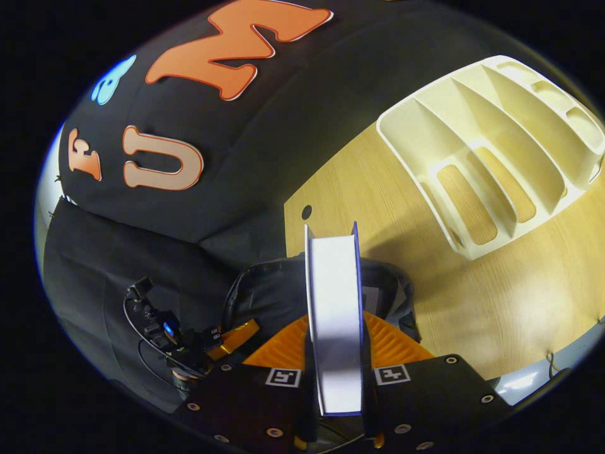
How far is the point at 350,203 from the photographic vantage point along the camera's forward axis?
0.535 meters

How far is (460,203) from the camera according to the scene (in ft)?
0.906

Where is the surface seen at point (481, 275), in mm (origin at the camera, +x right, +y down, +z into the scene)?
(282, 88, 220)

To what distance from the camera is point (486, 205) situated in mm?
233

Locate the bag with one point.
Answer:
[265,290]

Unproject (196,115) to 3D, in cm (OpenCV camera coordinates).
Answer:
(-28.6, -32.2, 39.2)

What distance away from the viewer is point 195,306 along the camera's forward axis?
81.5cm

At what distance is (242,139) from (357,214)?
402 mm

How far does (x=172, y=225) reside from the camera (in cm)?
82.4

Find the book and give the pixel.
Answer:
[334,315]

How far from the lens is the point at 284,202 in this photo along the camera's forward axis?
2.828 feet

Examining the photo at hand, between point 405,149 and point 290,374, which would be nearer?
point 290,374

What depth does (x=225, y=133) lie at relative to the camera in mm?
479

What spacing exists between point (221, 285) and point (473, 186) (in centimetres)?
107.9

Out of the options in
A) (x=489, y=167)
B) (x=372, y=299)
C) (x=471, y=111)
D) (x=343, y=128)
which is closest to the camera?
(x=471, y=111)

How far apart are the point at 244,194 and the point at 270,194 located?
0.102 meters

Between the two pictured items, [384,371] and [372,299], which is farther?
[372,299]

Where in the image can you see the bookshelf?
(492, 145)

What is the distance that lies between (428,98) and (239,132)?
468 millimetres

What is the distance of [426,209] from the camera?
0.342m
